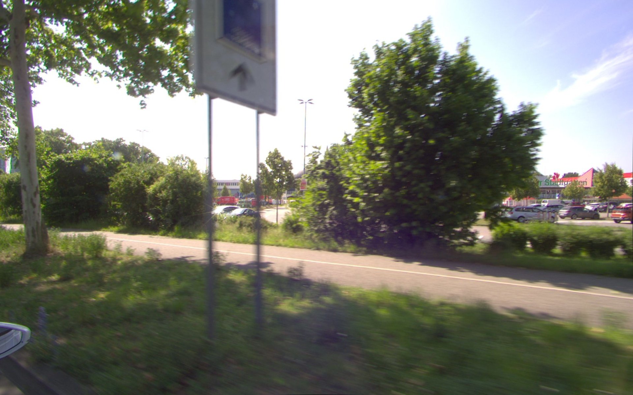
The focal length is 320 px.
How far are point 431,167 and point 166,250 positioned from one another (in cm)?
838

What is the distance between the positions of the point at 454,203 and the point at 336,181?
4667 mm

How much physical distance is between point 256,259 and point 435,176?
5399 millimetres

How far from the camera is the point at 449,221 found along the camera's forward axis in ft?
28.8

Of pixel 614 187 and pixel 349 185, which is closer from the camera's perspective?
pixel 349 185

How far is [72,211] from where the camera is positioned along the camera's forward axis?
69.1ft

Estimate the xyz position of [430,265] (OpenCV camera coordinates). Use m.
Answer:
(2.77, 1.44, 7.87)

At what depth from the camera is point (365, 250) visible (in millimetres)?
9687

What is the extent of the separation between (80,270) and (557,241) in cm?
1485

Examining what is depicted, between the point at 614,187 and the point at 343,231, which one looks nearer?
the point at 343,231

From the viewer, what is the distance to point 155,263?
781 centimetres

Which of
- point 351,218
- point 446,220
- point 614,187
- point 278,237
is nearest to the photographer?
point 446,220

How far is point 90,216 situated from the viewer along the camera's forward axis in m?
23.2

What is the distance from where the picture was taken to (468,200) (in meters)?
9.00

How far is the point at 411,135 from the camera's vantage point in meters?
9.78

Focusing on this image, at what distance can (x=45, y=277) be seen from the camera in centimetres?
613

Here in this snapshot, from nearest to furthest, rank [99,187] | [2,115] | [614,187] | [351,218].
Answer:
[351,218] < [2,115] < [99,187] < [614,187]

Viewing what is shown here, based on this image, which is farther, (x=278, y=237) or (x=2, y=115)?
(x=2, y=115)

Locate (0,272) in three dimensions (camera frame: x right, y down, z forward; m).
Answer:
(-5.40, 1.14, 5.52)

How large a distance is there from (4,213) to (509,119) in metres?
36.8

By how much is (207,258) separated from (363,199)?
18.4 feet

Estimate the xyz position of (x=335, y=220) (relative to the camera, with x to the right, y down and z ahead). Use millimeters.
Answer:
(682, 594, 11695)

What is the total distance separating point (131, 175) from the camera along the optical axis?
18502 mm
